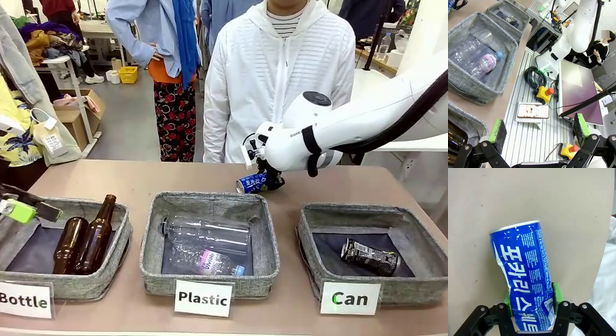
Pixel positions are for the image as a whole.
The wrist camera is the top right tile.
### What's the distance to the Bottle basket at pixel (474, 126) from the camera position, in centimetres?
29.1 cm

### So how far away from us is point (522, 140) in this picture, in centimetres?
54.8 cm

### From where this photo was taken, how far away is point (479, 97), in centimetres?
32.6 cm

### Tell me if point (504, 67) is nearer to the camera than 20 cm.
no

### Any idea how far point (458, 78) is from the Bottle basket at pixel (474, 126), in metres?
0.128 m

